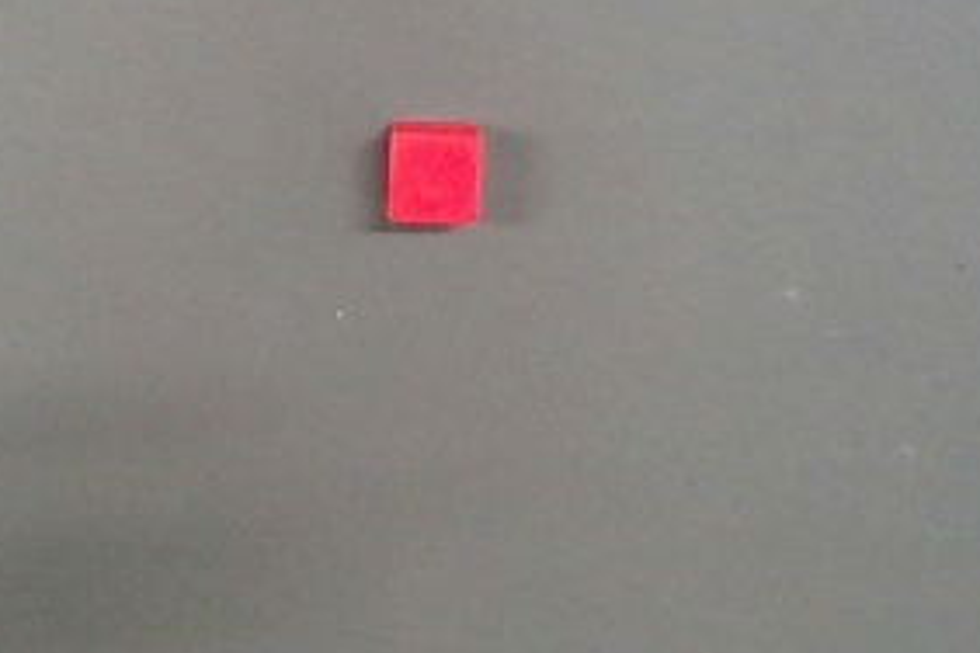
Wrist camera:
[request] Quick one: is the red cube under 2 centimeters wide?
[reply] no
